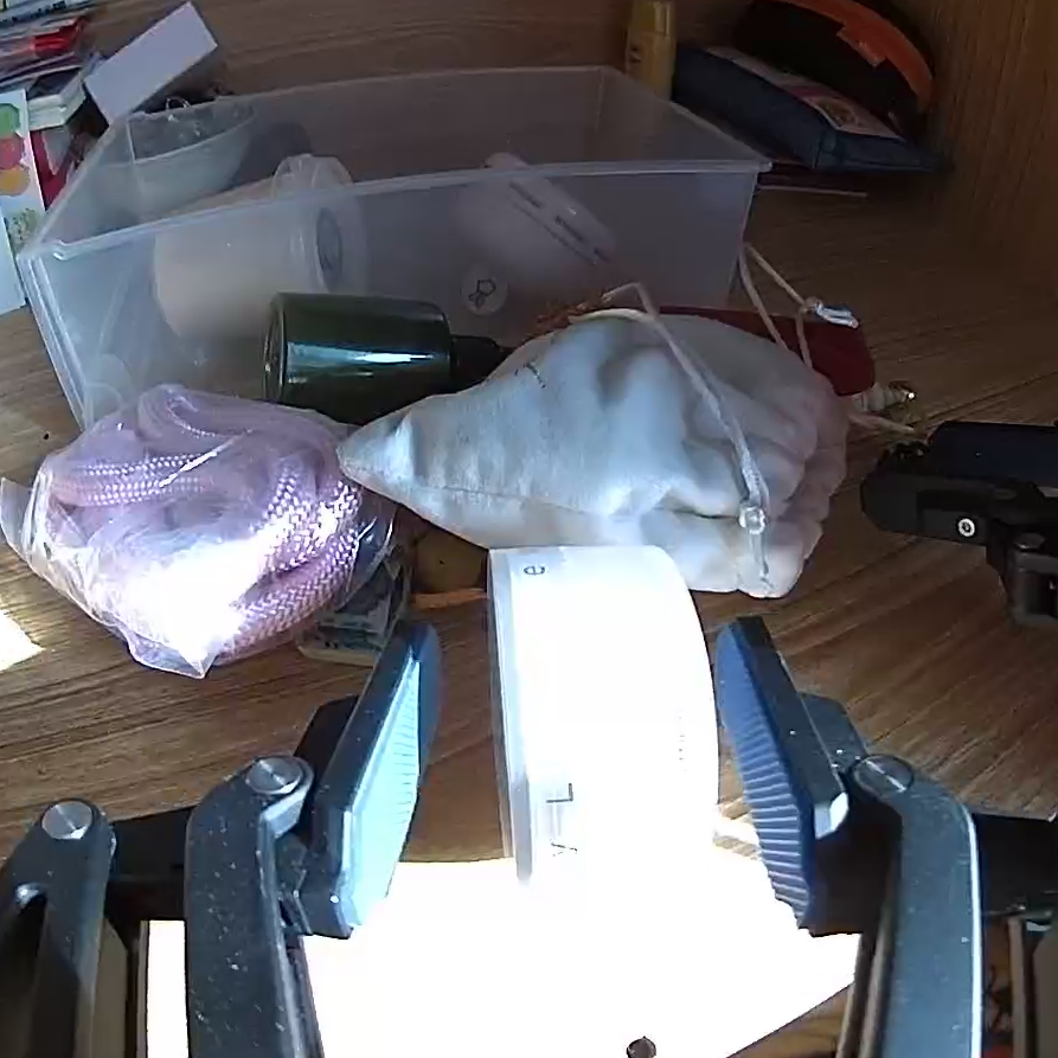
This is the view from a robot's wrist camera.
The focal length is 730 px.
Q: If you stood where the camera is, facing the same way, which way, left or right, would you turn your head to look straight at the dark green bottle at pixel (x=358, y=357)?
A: left
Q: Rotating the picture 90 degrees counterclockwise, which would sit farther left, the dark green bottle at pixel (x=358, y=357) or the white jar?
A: the dark green bottle
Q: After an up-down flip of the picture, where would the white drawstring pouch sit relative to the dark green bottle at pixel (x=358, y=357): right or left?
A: right
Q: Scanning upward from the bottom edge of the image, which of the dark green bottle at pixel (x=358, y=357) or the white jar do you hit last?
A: the dark green bottle
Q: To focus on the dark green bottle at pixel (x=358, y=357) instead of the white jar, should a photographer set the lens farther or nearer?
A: farther
